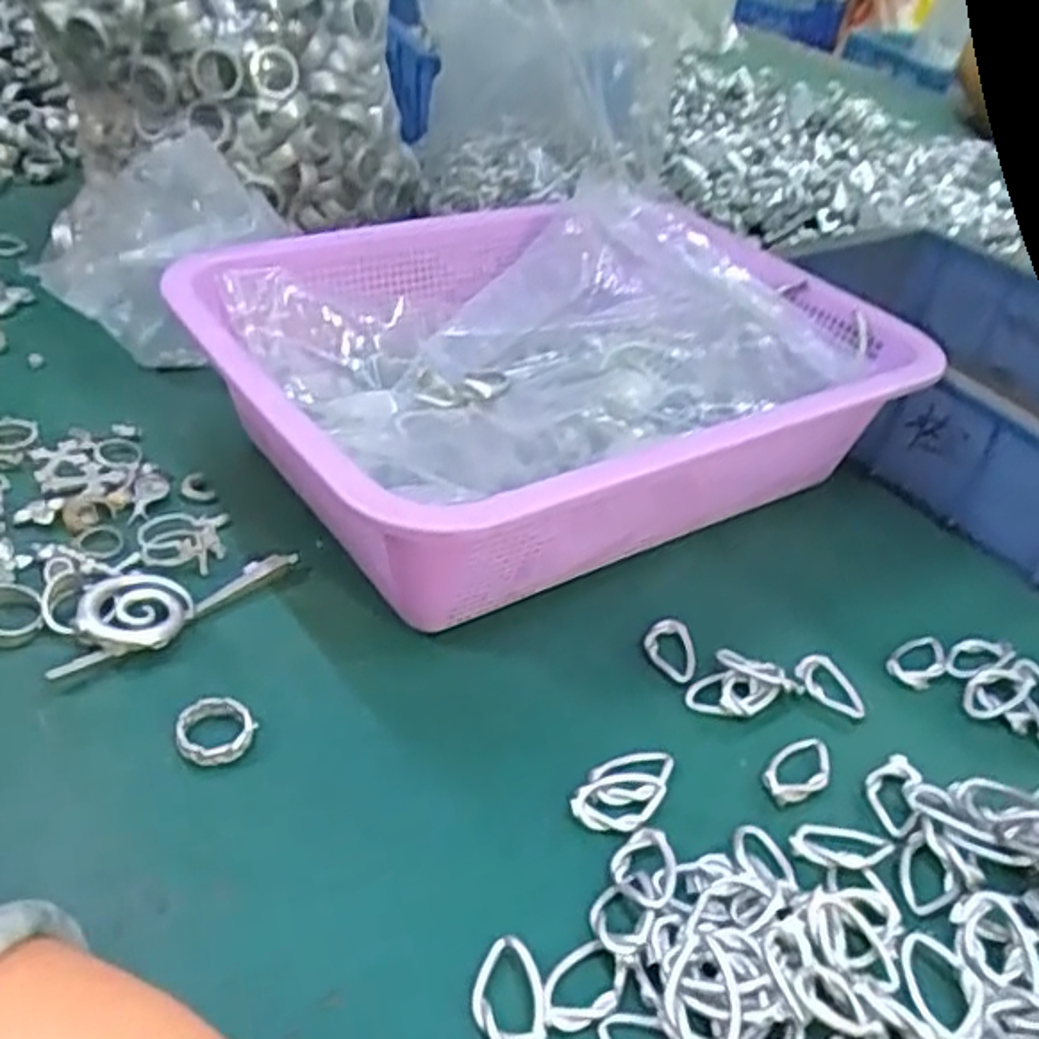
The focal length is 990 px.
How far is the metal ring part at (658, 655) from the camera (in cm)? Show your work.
Edge pixels: (675, 618), (675, 684)
True span ≈ 2.5 cm
Span in the image = 684 - 618 = 66 px
Distance from the camera = focal length · true span / span in the image = 990 · 2.5 / 66 = 37.5 cm
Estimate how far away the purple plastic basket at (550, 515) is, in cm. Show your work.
Edge pixels: (331, 536), (900, 318)
True span ≈ 28.0 cm
Span in the image = √((900 - 331)² + (536 - 318)²) = 609 px
Distance from the camera = focal length · true span / span in the image = 990 · 28.0 / 609 = 45.5 cm
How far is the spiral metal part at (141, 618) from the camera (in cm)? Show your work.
Edge pixels: (75, 613), (192, 613)
True span ≈ 4.3 cm
Span in the image = 192 - 75 = 117 px
Distance from the camera = focal length · true span / span in the image = 990 · 4.3 / 117 = 36.4 cm
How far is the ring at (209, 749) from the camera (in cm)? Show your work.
Edge pixels: (174, 728), (259, 728)
True span ≈ 2.8 cm
Span in the image = 259 - 174 = 85 px
Distance from the camera = focal length · true span / span in the image = 990 · 2.8 / 85 = 32.6 cm
